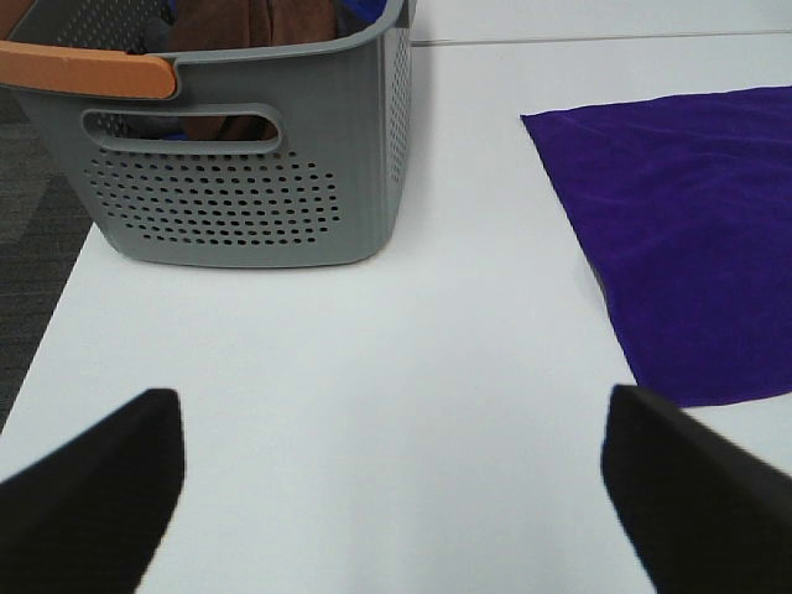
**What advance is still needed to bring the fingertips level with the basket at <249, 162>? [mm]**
285 mm

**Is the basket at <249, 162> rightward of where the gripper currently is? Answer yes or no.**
no

